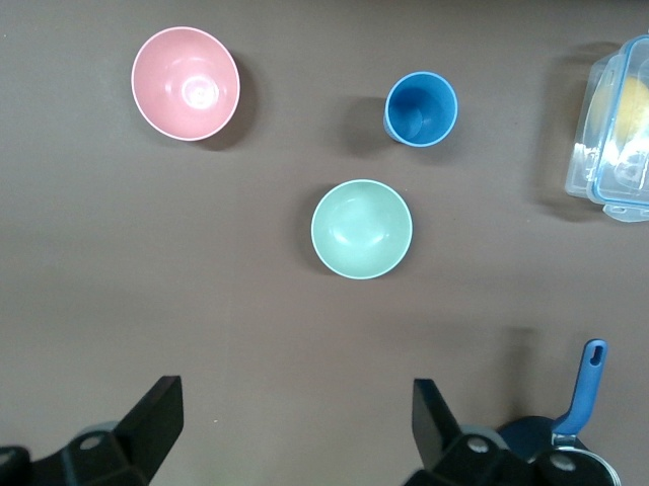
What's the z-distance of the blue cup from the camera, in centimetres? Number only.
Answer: 54.8
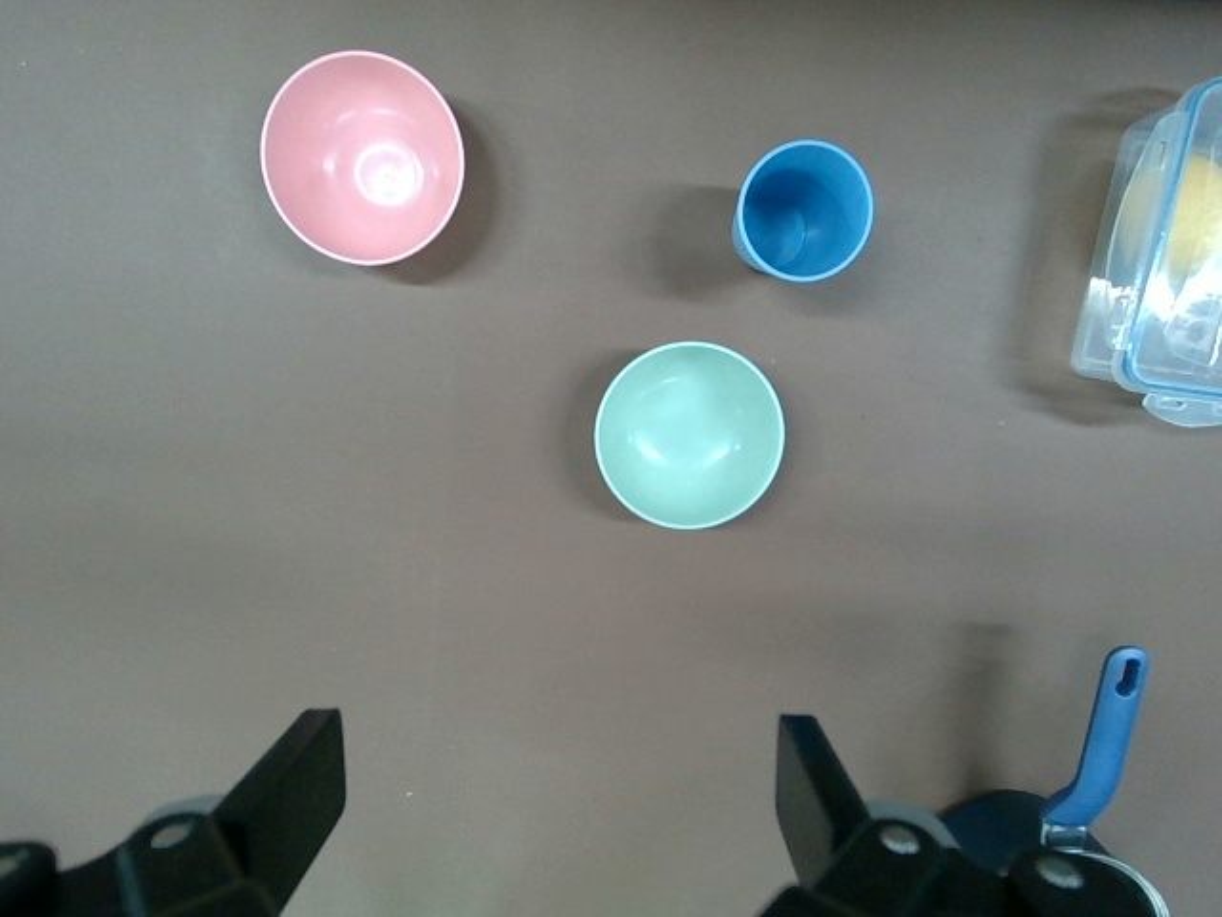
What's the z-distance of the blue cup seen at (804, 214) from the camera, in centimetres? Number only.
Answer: 54.3
